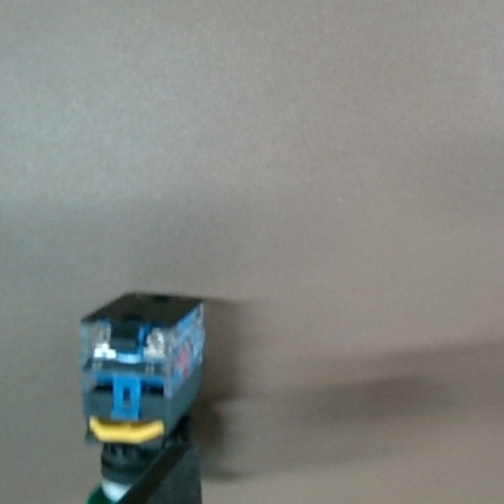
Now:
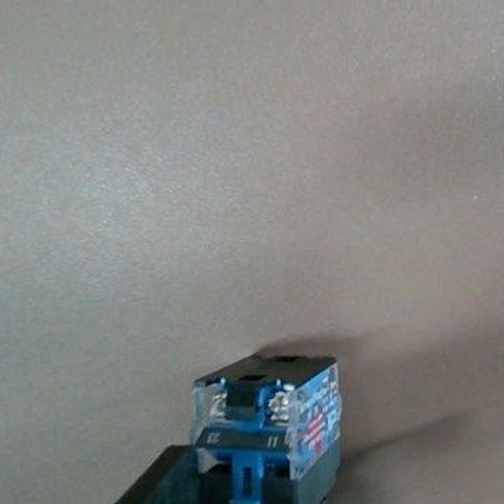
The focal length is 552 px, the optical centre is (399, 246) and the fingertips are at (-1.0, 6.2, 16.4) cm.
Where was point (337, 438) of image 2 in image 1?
[200, 363]
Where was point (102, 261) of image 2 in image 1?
[19, 188]
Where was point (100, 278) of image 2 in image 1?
[13, 202]
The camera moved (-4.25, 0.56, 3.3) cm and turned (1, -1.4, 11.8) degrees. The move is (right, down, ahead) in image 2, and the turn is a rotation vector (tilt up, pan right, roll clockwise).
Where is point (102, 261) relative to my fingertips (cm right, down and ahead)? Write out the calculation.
Same point in image 1: (19, 188)
Lens distortion: small
Without the rotation = (19, 188) rotated by (-1, 1.4, -11.8) degrees = (36, 275)
Parallax in x = 36 - 102 = -66 px
Pixels from centre = 36 - 399 = -363 px
Depth = (focal length * move right - pixels from centre * move ahead) / parallax = (552 * (-4.25) - (-363) * 3.3) / (-66) = (-2346 - (-1197.9)) / (-66) = -1148.1 / (-66) = 17.4 cm
Right of the camera = (x - centre x) * depth / focal length = (102 - 399) * 17.4 / 552 = -9.4 cm
Down from the camera = (y - centre y) * depth / focal length = (261 - 246) * 17.4 / 552 = 0.5 cm
Offset = (right, down, depth) - fingertips = (-9.4, 0.5, 17.4) - (-1.0, 6.2, 16.4) = (-8.4, -5.7, 1.0) cm
Would the fingertips close on that exact spot? no
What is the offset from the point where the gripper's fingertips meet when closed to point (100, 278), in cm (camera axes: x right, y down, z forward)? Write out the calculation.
Same point in image 1: (13, 202)
Lens distortion: small
Without the rotation = (13, 202) rotated by (-1, 1.4, -11.8) degrees = (33, 289)
Parallax in x = 33 - 100 = -67 px
Pixels from centre = 33 - 399 = -366 px
Depth = (focal length * move right - pixels from centre * move ahead) / parallax = (552 * (-4.25) - (-366) * 3.3) / (-67) = (-2346 - (-1207.8)) / (-67) = -1138.2 / (-67) = 17.0 cm
Right of the camera = (x - centre x) * depth / focal length = (100 - 399) * 17.0 / 552 = -9.2 cm
Down from the camera = (y - centre y) * depth / focal length = (278 - 246) * 17.0 / 552 = 1.0 cm
Offset = (right, down, depth) - fingertips = (-9.2, 1.0, 17.0) - (-1.0, 6.2, 16.4) = (-8.2, -5.2, 0.6) cm
Would the fingertips close on that exact spot? no
